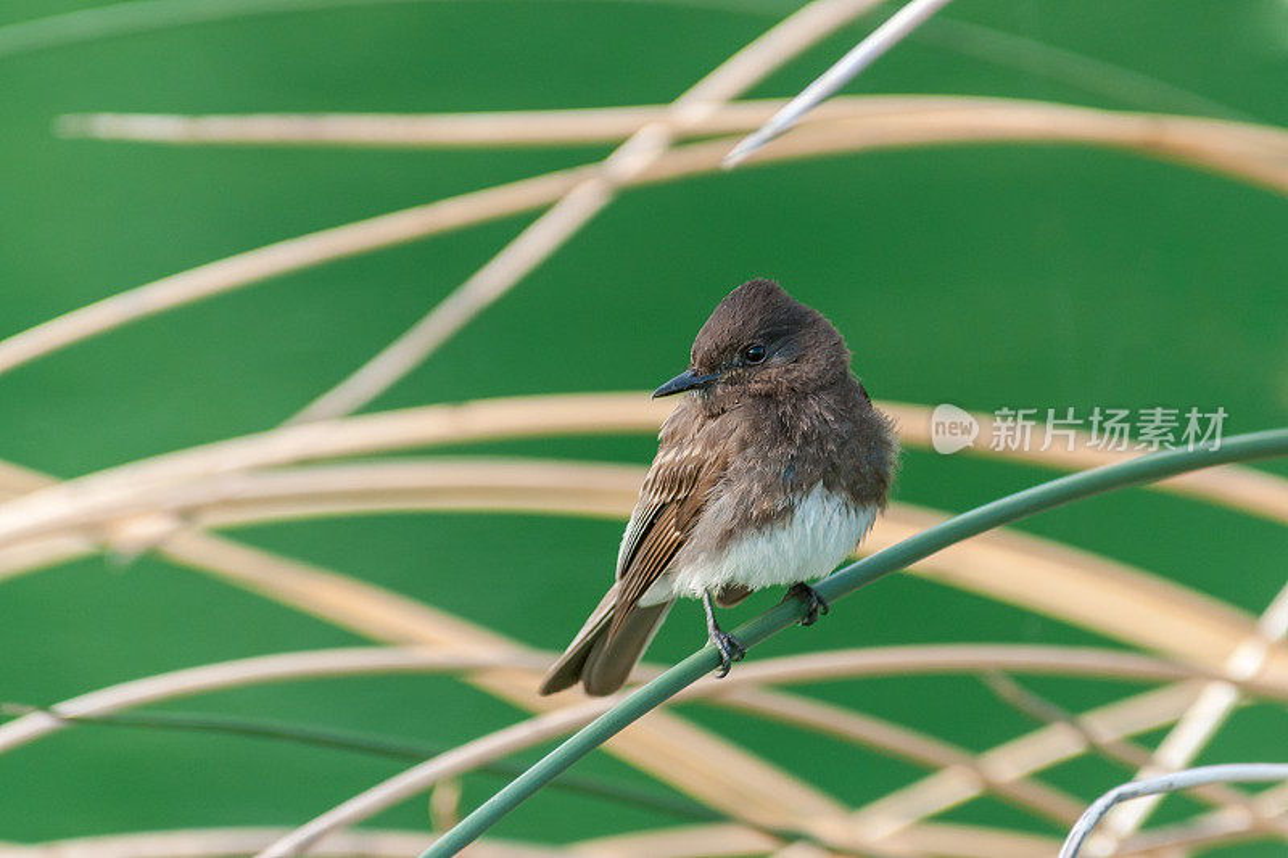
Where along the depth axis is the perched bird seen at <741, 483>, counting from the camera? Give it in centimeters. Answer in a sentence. The camera is 68.6 centimeters from the perched bird seen at <741, 483>.
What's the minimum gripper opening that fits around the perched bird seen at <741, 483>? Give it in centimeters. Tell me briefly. Just about 7.3 centimeters.
